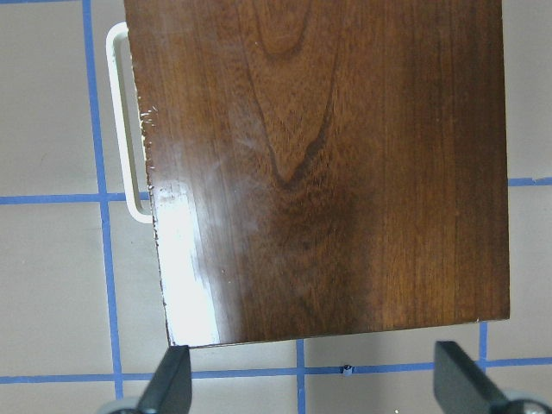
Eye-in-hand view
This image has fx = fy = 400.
Operator: Needed: the hand-frame displacement taking the fingertips to the white handle at <121, 129>. Give it in centimetres. Round it.
Robot: Head 15 cm left, 10 cm up and 19 cm forward.
